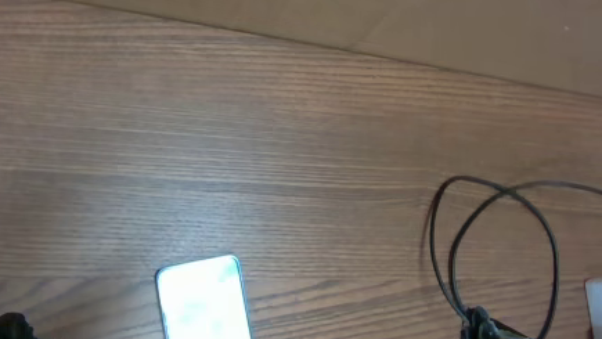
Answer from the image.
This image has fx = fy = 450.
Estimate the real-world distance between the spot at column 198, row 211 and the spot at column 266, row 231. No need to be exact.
About 7 cm, straight-line.
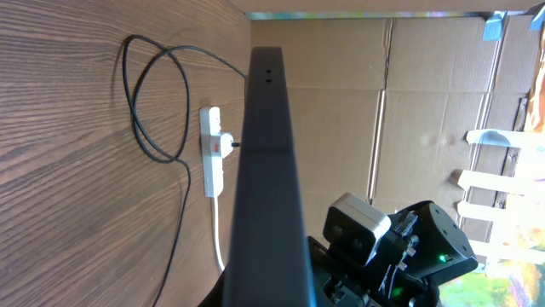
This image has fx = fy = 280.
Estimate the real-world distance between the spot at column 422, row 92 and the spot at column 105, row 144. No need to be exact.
About 88 cm, straight-line.
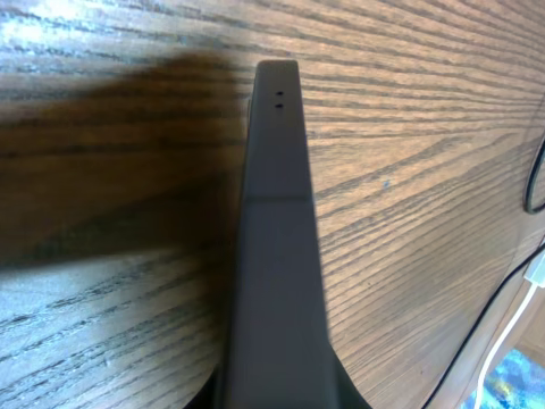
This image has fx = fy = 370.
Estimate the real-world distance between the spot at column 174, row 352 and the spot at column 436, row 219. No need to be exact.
About 15 cm, straight-line.
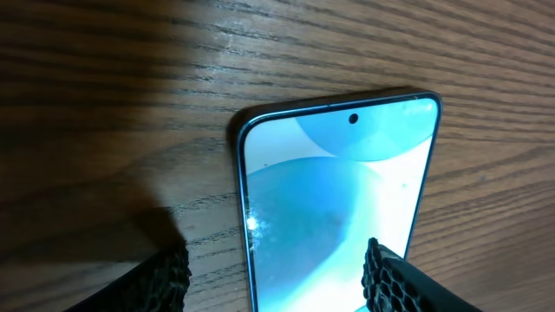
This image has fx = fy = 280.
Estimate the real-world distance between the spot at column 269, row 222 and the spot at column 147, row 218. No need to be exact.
About 4 cm, straight-line.
